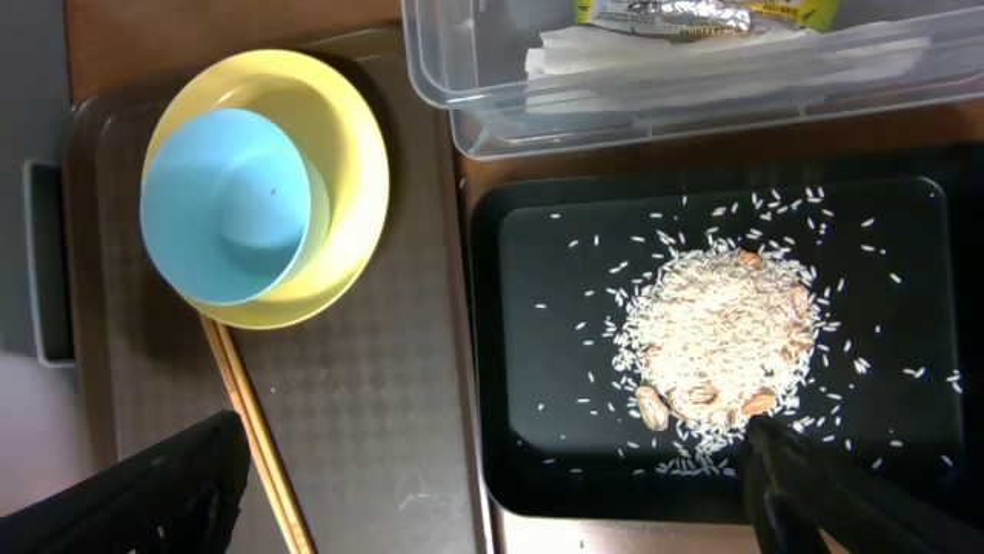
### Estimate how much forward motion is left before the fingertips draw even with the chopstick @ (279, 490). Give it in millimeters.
179 mm

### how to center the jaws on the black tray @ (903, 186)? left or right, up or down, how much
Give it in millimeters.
right by 228 mm, up by 2 mm

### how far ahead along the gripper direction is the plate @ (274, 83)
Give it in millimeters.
292 mm

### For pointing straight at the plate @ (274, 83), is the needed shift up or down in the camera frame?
up

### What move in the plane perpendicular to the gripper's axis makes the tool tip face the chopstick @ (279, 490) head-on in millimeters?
left by 146 mm, down by 208 mm

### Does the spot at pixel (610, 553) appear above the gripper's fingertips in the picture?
no

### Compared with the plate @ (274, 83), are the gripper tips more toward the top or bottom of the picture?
bottom

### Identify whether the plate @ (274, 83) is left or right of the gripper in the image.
left

